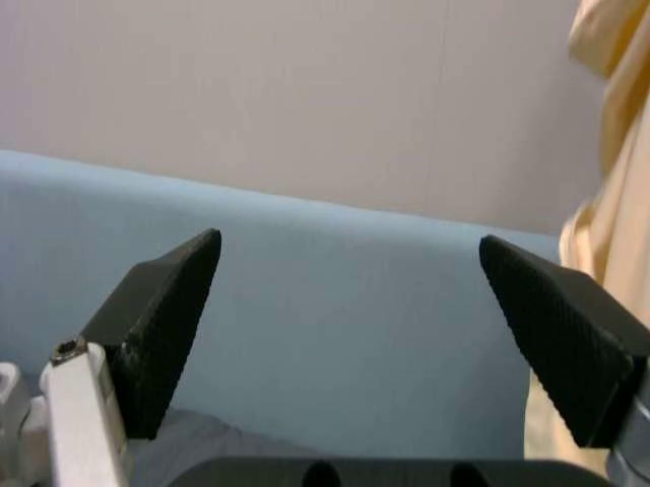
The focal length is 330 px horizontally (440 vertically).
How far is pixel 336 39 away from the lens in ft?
2.45

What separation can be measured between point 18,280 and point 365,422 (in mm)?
827

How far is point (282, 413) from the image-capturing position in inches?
27.92

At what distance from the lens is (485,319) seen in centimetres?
64.0

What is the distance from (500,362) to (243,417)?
53.8cm

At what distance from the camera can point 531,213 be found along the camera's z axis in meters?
0.75

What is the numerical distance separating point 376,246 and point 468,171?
0.29 m

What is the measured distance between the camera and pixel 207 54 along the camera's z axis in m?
0.78

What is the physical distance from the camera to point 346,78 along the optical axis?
0.76m

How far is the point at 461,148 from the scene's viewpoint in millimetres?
754

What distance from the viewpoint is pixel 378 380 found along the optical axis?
2.232 feet

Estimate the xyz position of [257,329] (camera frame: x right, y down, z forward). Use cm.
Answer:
(-13.6, 13.2, 69.3)

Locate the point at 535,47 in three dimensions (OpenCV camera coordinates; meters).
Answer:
(0.461, -0.321, 0.705)

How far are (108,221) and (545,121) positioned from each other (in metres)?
0.97

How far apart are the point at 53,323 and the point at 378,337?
74.0 centimetres

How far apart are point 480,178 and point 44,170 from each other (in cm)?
100.1

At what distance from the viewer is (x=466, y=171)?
758 millimetres

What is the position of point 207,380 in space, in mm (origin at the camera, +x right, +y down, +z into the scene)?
(-250, 222, 717)
